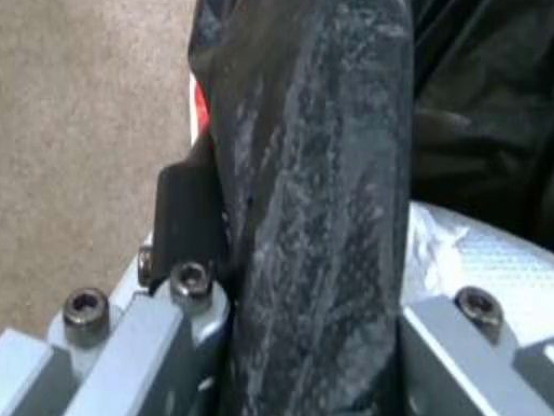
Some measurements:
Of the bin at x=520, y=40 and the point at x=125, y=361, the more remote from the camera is the bin at x=520, y=40.
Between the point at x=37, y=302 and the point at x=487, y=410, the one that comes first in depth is the point at x=487, y=410.
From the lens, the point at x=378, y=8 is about 100 millimetres away.
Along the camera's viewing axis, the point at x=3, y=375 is 74 millimetres out.
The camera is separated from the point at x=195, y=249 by 105 millimetres.
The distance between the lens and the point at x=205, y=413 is 96 millimetres.
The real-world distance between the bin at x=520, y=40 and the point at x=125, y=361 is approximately 174 millimetres.
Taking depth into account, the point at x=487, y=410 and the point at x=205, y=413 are 46 millimetres apart.
